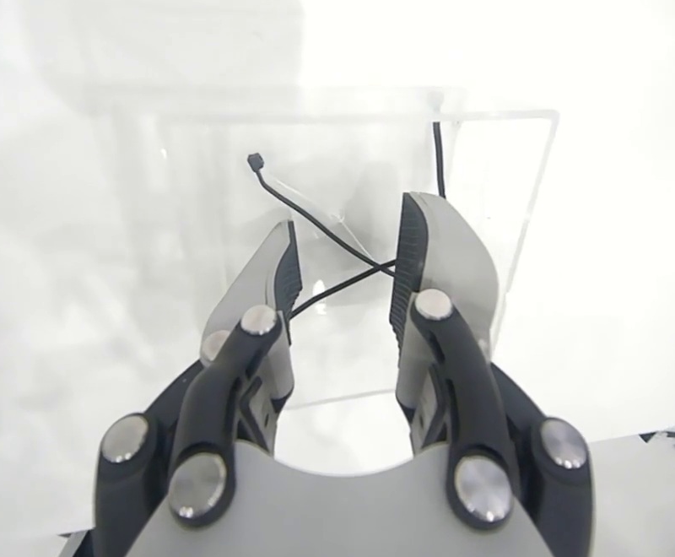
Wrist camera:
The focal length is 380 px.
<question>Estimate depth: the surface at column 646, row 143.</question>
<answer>5.9 in</answer>
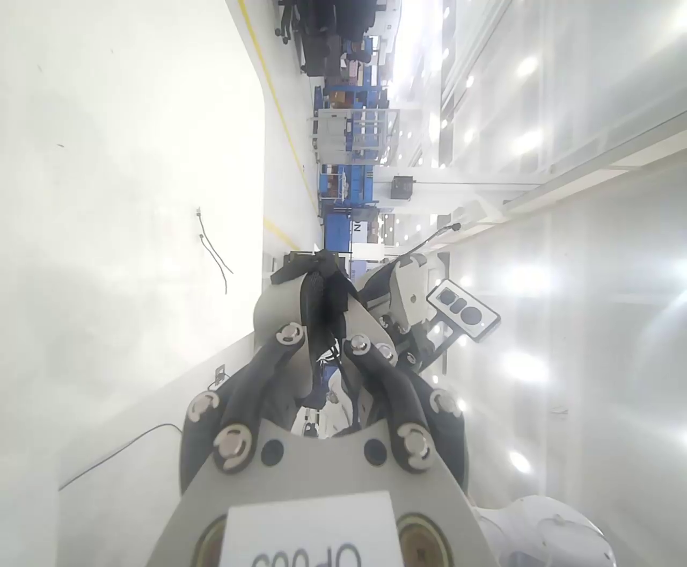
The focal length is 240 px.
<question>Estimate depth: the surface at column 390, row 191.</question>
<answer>213.4 in</answer>
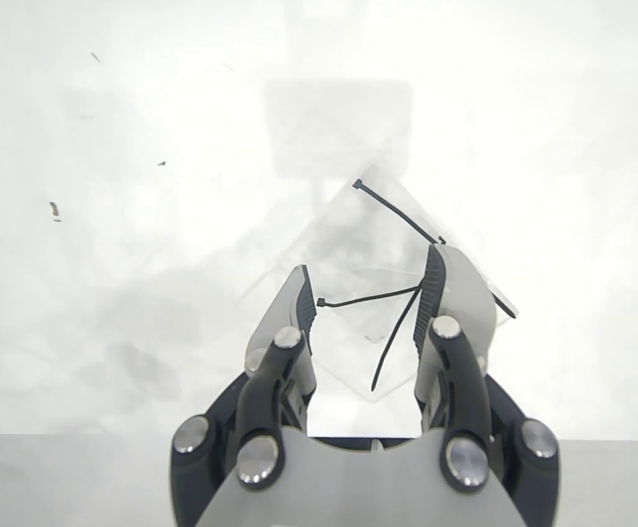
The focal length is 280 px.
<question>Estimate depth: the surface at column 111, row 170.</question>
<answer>6.6 in</answer>
